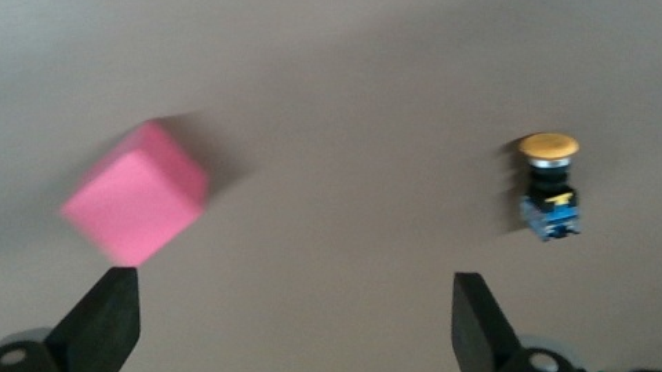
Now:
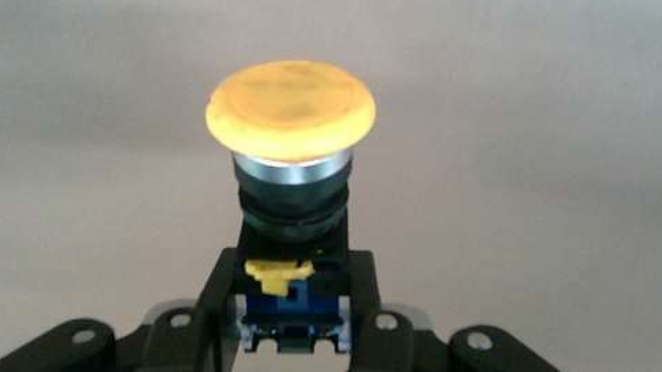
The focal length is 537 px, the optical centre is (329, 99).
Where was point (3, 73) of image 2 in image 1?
[300, 168]
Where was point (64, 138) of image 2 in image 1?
[355, 196]
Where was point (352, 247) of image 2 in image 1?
[580, 184]
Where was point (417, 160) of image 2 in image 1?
[605, 101]
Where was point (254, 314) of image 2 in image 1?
moved
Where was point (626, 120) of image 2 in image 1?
out of view
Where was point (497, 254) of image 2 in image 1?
out of view
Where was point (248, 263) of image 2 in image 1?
moved
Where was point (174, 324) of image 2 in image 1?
on the gripper
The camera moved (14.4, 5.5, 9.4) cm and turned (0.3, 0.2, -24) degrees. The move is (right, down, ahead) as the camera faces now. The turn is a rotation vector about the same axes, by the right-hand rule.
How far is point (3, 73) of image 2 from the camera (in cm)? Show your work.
Same point in image 1: (300, 168)
Lens distortion: small
Without the rotation = (300, 168) rotated by (-0.3, -0.2, 24) degrees = (272, 153)
Disparity in x = 272 - 3 = 269 px
Pixels from centre = 272 - 329 = -57 px
Depth = (focal length × move right - pixels from centre × move ahead) / disparity = (537 × 14.4 - (-57) × 9.4) / 269 = (7732.8 - (-535.8)) / 269 = 8268.6 / 269 = 30.7 cm
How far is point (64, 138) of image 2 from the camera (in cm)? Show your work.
Same point in image 1: (355, 196)
Lens distortion: small
Without the rotation = (355, 196) rotated by (-0.3, -0.2, 24) degrees = (311, 201)
Disparity in x = 311 - 64 = 247 px
Pixels from centre = 311 - 329 = -18 px
Depth = (focal length × move right - pixels from centre × move ahead) / disparity = (537 × 14.4 - (-18) × 9.4) / 247 = (7732.8 - (-169.2)) / 247 = 7902 / 247 = 32.0 cm
